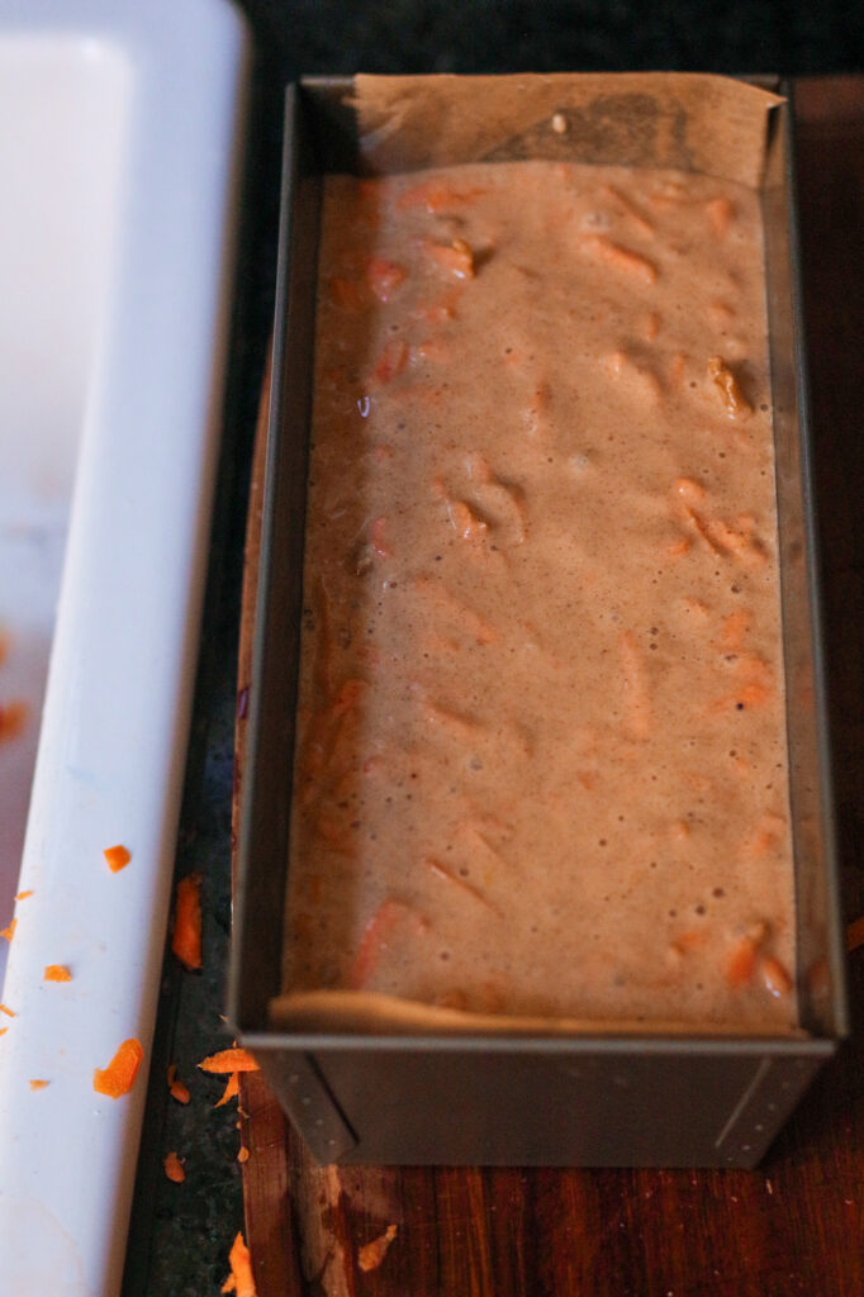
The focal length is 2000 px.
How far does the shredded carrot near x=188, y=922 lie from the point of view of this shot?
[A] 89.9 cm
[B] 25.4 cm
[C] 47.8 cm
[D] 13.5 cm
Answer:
[C] 47.8 cm
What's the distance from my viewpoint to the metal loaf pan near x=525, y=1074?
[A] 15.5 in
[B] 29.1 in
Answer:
[A] 15.5 in
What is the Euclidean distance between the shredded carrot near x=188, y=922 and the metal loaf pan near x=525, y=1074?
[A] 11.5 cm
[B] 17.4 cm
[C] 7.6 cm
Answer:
[A] 11.5 cm
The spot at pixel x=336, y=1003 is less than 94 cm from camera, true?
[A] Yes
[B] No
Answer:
[A] Yes
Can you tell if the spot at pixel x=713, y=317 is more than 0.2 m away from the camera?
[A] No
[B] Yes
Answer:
[B] Yes
